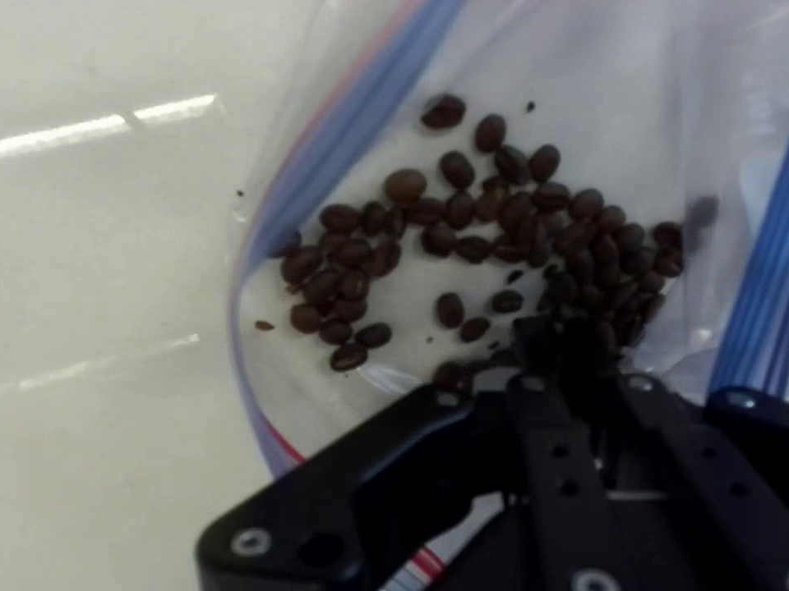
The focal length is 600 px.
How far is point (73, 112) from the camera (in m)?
0.13
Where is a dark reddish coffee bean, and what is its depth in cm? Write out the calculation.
Pixel: (406, 183)
Edge pixels: (383, 187), (425, 187)
Span in the image = 425 − 383 = 42 px
Real span ≈ 1.1 cm
Depth = focal length × real span / span in the image = 600 × 1.1 / 42 = 15.7 cm
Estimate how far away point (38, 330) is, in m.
0.15
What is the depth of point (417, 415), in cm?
11.3
